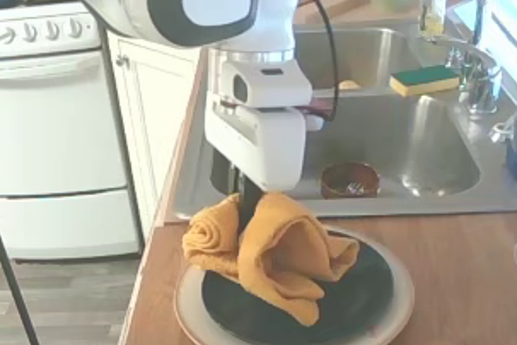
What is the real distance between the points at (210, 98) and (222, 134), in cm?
5.6
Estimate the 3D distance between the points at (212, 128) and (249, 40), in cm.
15.8
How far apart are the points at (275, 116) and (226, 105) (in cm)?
8.1
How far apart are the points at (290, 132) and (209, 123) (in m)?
0.182
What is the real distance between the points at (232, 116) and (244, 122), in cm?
3.7
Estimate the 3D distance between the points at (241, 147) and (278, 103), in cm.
8.4
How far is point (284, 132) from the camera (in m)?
0.629
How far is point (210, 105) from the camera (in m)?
0.782
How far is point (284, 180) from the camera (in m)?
0.642
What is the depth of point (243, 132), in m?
0.687
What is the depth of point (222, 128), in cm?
74.8
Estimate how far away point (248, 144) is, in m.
0.675
